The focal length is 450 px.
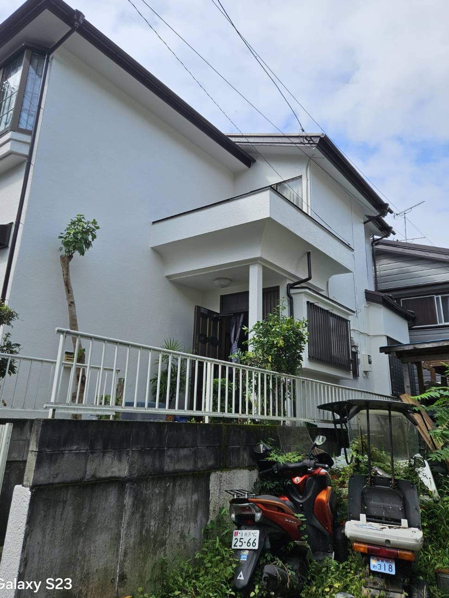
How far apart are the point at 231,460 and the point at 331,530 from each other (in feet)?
3.88

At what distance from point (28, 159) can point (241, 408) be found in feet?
18.0

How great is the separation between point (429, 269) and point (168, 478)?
13.1m

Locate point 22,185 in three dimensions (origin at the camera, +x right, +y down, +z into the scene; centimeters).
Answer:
(-337, -190, 739)

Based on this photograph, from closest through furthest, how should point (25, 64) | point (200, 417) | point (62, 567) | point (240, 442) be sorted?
point (62, 567)
point (240, 442)
point (200, 417)
point (25, 64)

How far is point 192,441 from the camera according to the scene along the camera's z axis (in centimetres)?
443

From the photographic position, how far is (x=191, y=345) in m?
9.80

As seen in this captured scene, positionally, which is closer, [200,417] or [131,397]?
[200,417]

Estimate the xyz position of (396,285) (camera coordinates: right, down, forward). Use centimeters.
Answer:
(582, -45, 1522)

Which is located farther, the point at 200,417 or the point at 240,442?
the point at 200,417

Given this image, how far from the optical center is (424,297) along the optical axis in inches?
577

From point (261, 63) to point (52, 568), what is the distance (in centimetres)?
728

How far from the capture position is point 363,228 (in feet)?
47.3

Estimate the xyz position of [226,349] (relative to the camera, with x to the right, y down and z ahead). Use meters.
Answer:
(0.04, 1.12, 9.94)

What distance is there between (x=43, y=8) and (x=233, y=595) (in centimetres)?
866

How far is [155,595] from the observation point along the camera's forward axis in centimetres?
368

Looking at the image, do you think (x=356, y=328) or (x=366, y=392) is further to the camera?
(x=356, y=328)

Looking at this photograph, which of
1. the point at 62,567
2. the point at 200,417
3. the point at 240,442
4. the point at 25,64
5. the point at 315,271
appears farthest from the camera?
the point at 315,271

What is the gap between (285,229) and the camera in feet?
28.0

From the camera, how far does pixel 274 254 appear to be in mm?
8781

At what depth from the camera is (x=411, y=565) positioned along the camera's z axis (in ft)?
11.3

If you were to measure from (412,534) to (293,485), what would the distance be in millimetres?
1267

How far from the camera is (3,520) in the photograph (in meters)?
4.96
